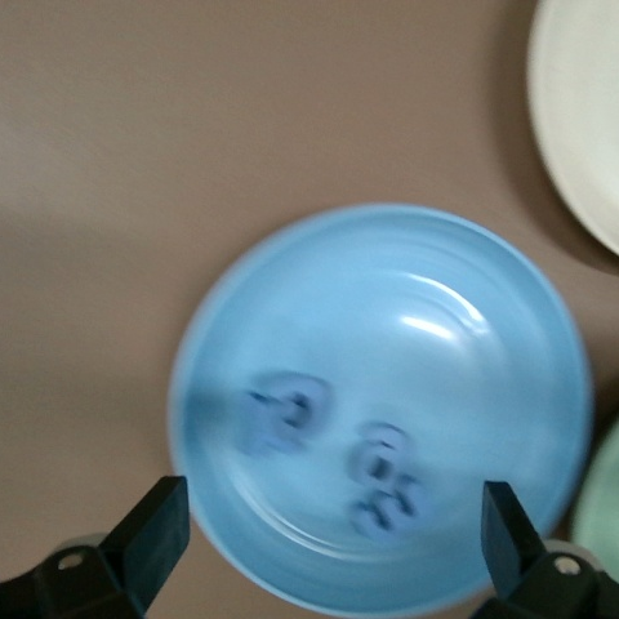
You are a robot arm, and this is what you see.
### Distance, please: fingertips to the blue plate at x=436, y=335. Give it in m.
It's 0.120 m.

